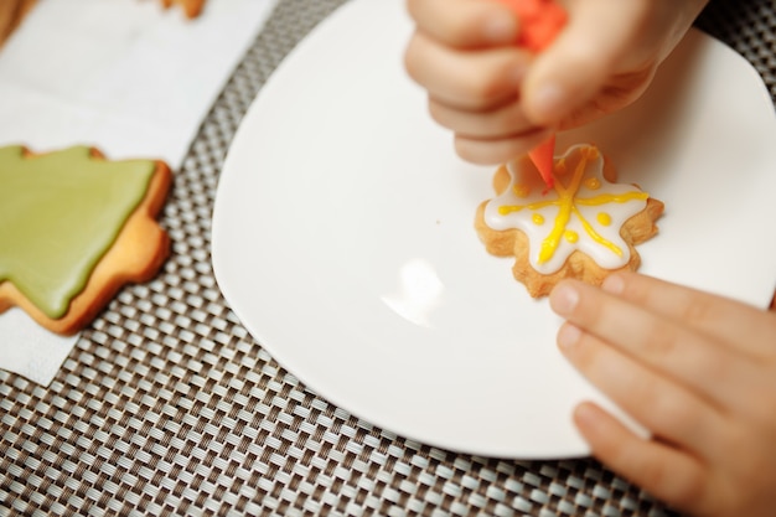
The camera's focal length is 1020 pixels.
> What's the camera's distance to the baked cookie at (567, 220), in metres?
0.337
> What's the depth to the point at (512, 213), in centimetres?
34.0
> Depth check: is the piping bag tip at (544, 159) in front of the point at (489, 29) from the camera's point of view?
no
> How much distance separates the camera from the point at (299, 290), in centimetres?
34.9
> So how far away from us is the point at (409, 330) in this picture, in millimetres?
338
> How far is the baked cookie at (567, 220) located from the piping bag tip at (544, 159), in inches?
0.9
